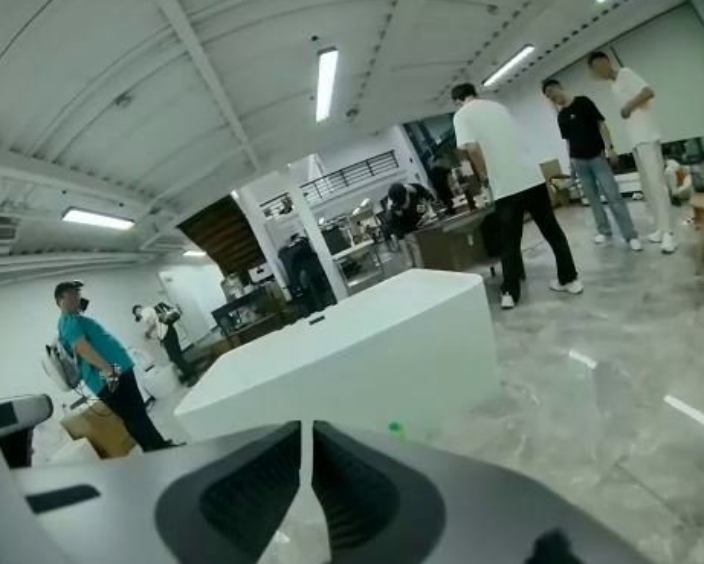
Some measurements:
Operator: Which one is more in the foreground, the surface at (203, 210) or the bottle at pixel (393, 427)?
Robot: The bottle at pixel (393, 427).
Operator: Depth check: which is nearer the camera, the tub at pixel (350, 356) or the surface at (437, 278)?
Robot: The tub at pixel (350, 356).
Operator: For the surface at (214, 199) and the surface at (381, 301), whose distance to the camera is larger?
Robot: The surface at (214, 199).
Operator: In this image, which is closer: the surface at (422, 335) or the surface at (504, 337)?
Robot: The surface at (422, 335).
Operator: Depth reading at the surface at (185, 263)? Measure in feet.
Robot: 17.5 ft.
